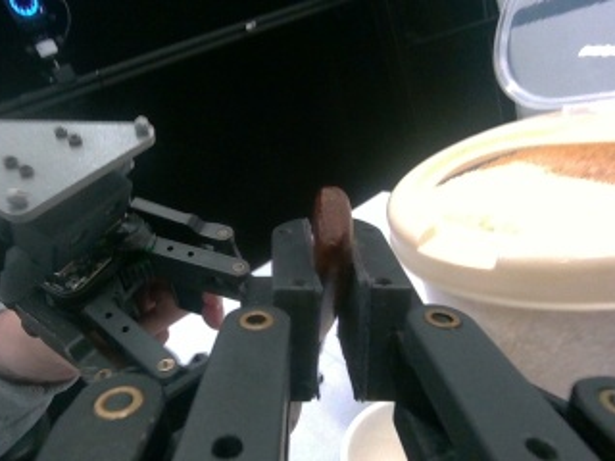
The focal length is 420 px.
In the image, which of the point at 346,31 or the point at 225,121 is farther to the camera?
the point at 346,31

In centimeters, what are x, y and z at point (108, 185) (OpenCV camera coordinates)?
(-9.2, -2.1, 18.8)

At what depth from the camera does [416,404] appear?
0.073 m

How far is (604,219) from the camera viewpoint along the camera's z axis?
0.204 meters

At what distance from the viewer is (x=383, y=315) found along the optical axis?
77 millimetres

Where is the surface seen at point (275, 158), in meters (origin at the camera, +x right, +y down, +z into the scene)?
(-0.102, -0.228, 1.318)

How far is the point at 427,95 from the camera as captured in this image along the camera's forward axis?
1488 millimetres

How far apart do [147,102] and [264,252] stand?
22.62 inches

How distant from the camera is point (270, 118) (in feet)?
4.191

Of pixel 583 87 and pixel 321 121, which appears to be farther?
pixel 321 121

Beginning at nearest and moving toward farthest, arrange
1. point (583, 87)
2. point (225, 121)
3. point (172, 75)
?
point (583, 87) < point (172, 75) < point (225, 121)

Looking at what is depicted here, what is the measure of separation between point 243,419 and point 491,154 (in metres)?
0.291

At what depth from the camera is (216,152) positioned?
1.204 m

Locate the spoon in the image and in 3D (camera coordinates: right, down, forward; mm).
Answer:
(331, 225), at (5, -1, 92)

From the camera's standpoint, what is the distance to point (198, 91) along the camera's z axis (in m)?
1.137

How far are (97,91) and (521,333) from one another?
1.082 meters

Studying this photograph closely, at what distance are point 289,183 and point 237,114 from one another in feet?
0.922

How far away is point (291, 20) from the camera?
49.05 inches
